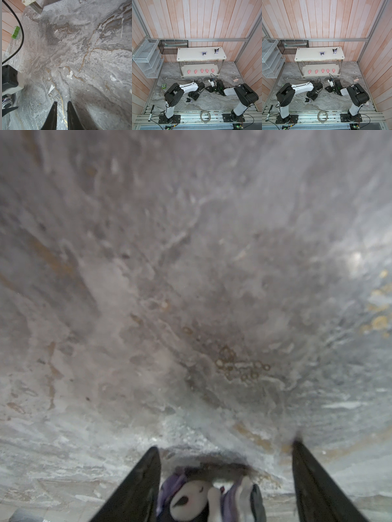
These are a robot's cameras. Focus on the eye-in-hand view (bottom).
> Should the jaws be shifted right to match up with the toppled figurine at (200,500)?
no
> In image space from the wrist cam, does the gripper go up or down toward the toppled figurine at (200,500)?
down
